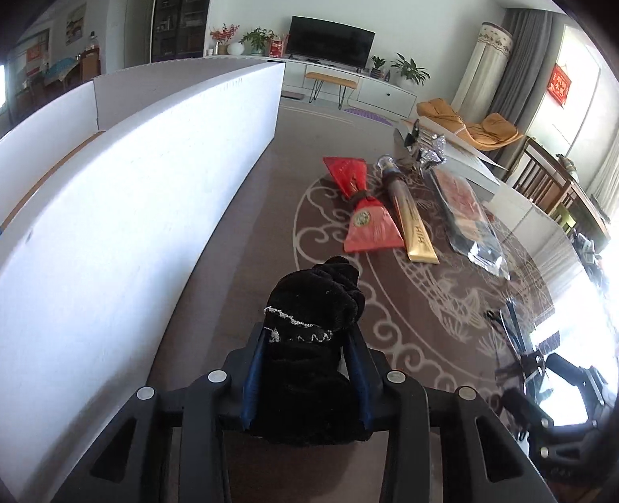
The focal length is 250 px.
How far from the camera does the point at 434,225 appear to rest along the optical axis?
0.740ft

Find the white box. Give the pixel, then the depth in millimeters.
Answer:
[142,191], 74 millimeters

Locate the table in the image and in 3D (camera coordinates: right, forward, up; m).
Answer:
[246,239], at (-0.043, 0.164, 0.009)

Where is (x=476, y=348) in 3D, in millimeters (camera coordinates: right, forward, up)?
(126, 141, -69)

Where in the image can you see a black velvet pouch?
(314, 307)

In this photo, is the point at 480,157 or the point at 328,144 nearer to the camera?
the point at 328,144

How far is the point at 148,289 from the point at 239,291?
0.185ft

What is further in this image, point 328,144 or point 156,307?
point 328,144

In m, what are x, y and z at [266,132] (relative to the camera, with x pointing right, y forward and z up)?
(-0.043, 0.230, 0.123)

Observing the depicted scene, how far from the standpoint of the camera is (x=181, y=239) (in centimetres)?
11.6

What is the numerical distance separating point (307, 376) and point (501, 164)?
2.789 meters

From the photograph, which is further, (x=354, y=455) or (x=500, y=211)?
(x=500, y=211)

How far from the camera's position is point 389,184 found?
0.221 metres

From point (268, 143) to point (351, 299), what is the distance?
22.1 centimetres

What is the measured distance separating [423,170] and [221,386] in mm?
316

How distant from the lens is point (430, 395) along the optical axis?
2.48 inches

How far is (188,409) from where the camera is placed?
0.052 meters

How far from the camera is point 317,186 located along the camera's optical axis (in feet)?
0.725

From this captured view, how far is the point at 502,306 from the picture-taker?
175 mm

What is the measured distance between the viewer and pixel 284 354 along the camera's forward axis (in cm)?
8.6
